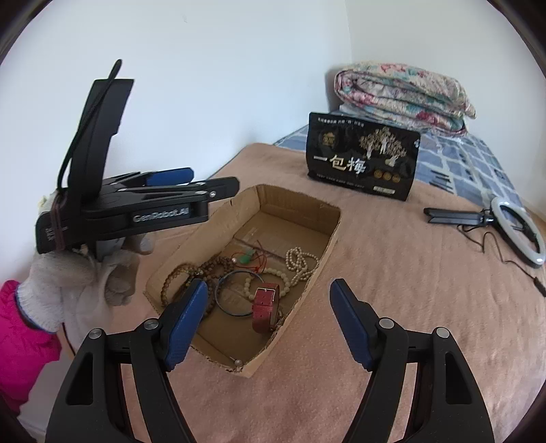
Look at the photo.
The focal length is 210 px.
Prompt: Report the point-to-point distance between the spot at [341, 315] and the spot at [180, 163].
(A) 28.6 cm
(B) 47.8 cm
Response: B

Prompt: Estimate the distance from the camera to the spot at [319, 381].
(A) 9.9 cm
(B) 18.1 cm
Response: B

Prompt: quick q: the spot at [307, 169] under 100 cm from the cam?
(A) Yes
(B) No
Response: A

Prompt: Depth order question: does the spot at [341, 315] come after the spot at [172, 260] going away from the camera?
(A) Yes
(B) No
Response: B

